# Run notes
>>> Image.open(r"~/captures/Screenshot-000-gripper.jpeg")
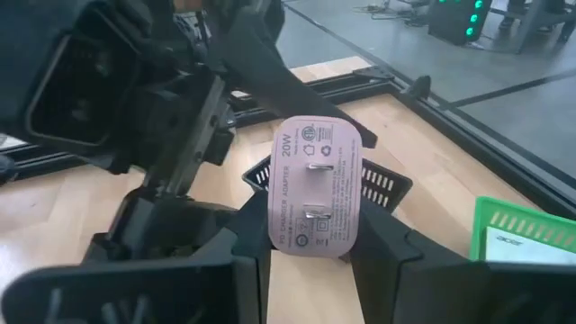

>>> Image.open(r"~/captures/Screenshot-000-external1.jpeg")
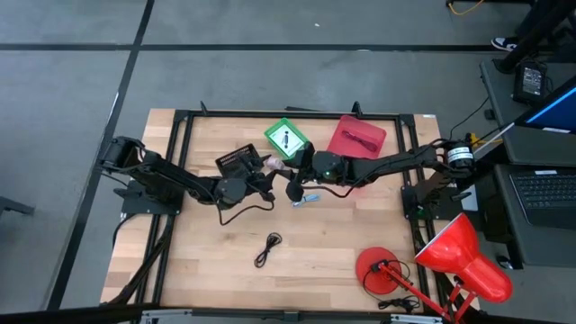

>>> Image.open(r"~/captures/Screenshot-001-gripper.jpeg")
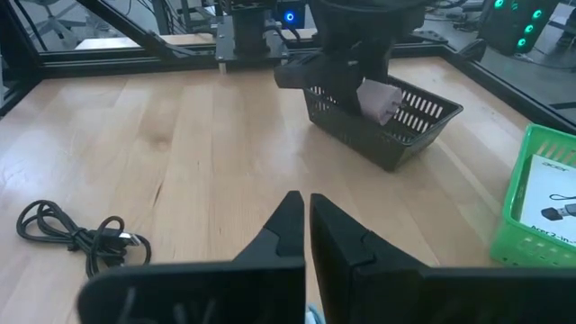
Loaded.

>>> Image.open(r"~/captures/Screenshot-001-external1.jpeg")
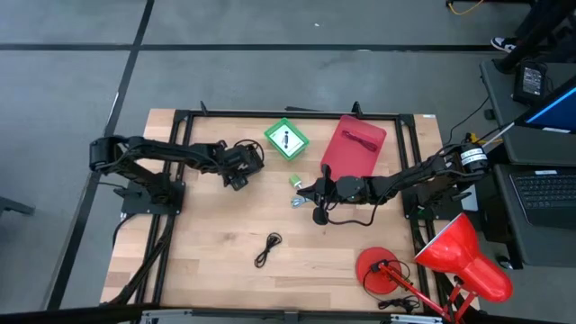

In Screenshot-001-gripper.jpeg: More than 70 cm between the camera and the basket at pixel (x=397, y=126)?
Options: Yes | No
No
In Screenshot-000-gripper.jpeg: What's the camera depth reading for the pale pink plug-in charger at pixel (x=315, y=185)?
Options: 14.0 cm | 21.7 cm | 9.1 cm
9.1 cm
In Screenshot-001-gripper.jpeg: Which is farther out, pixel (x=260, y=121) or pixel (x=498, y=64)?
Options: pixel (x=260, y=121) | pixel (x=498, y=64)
pixel (x=498, y=64)
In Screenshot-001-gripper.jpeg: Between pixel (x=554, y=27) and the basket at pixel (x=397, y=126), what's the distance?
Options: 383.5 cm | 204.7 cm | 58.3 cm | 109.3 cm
383.5 cm
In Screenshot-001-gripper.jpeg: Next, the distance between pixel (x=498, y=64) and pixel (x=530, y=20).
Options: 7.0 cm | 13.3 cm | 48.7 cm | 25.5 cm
48.7 cm
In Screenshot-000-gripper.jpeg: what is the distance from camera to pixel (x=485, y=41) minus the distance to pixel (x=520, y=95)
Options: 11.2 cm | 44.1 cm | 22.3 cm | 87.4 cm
87.4 cm
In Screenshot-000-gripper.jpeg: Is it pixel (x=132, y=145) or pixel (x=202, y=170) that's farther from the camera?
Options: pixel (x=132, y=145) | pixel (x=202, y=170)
pixel (x=202, y=170)
